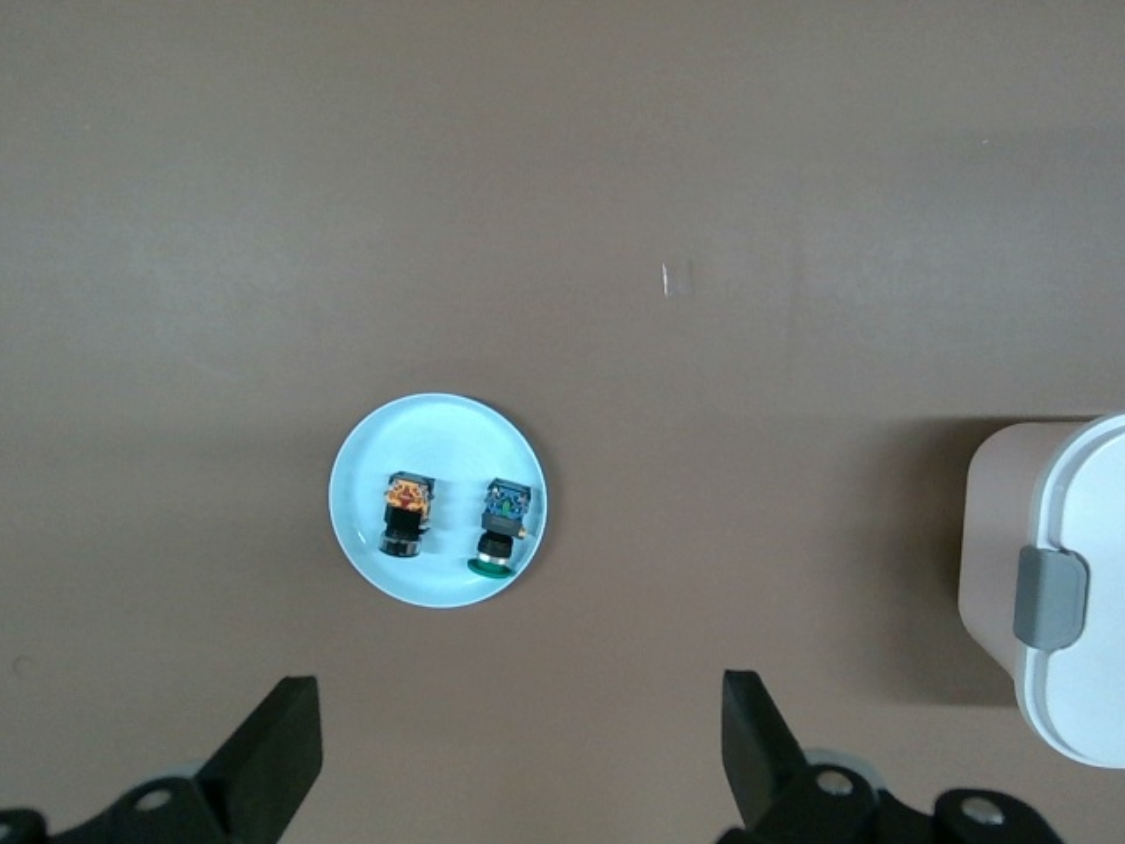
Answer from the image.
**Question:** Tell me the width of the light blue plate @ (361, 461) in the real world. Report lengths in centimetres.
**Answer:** Approx. 18.5 centimetres

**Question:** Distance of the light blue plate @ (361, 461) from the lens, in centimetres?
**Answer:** Approx. 58.3 centimetres

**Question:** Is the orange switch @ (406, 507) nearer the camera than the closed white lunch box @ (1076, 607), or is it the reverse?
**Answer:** The closed white lunch box

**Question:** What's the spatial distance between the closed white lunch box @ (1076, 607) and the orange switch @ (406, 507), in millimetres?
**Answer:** Approx. 474 millimetres

